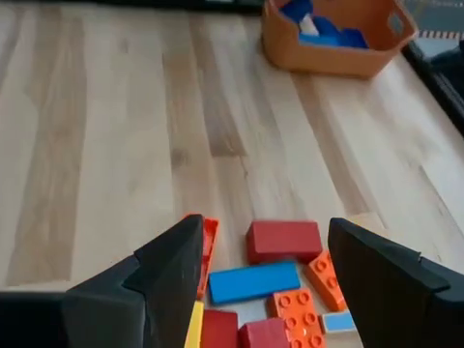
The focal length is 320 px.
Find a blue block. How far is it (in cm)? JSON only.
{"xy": [246, 283], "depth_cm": 25.7}
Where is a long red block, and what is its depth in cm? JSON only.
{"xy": [262, 332], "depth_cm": 22.5}
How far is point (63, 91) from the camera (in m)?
0.359
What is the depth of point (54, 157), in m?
0.309
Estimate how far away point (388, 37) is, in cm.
46.8
